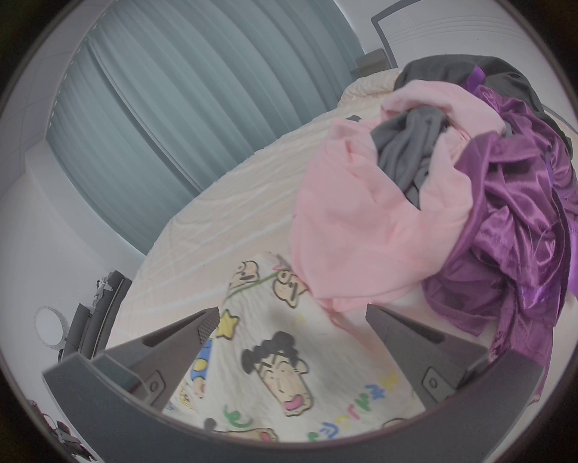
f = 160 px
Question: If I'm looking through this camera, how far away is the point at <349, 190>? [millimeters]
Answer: 103 millimeters

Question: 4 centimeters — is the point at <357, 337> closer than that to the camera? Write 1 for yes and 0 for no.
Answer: 0

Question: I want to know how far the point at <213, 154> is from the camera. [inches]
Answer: 43.6 inches

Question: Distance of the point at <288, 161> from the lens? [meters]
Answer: 0.404 meters

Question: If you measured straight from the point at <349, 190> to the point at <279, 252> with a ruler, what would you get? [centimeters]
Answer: 10.8 centimeters

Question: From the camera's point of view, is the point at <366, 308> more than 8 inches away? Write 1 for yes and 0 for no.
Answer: 0

